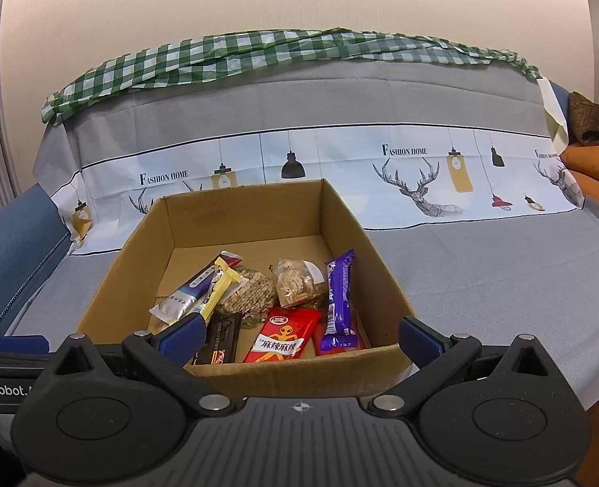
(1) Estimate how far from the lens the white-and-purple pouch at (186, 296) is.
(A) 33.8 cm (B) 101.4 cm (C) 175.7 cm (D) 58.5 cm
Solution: A
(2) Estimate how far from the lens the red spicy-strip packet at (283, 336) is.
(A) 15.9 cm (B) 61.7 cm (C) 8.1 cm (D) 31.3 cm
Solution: D
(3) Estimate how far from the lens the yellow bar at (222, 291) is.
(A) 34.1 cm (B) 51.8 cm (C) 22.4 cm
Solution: A
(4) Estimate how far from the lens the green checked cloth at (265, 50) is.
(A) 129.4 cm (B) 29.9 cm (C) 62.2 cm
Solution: C
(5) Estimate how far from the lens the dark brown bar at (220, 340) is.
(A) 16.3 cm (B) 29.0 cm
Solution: B
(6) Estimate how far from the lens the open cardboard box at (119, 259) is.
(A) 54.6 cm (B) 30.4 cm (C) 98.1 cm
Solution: B
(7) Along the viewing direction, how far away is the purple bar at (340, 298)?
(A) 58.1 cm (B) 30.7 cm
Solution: B
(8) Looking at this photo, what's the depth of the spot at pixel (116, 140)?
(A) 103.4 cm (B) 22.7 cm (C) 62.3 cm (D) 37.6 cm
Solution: C
